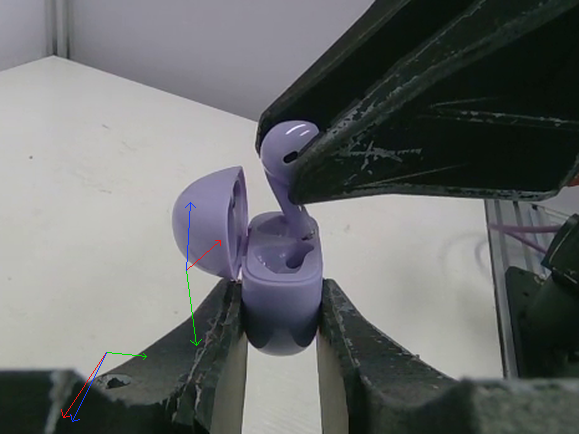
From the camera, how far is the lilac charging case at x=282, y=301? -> 11.5 centimetres
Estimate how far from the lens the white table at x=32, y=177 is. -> 49.2 centimetres
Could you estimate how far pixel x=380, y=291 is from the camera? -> 46.9 centimetres
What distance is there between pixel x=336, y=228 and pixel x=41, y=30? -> 58.1 centimetres
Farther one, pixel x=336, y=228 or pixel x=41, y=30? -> Pixel x=41, y=30
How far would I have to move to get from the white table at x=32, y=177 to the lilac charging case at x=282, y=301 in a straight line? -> 46.2 centimetres
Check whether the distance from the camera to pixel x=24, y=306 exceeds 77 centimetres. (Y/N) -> N
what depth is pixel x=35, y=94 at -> 65.0 centimetres
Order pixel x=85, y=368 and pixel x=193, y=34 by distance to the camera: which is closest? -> Pixel x=85, y=368
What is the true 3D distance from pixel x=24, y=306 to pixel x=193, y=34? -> 51.8 centimetres
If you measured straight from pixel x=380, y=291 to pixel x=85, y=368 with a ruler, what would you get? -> 27.0 centimetres
